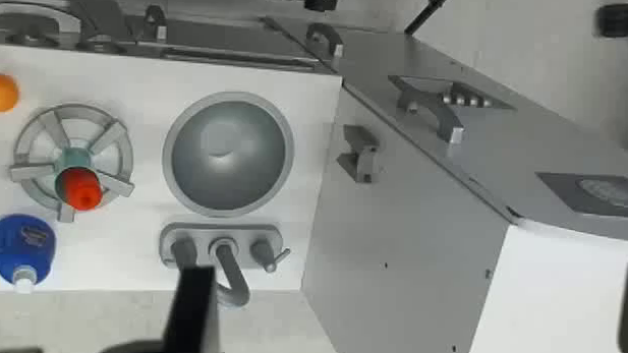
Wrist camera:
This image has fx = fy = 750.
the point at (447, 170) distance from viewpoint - 26.6 inches
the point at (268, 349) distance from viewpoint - 63.3 inches
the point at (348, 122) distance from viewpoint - 35.2 inches
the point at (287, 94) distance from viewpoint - 35.7 inches
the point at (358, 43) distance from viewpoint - 44.1 inches
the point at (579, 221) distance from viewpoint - 23.6 inches
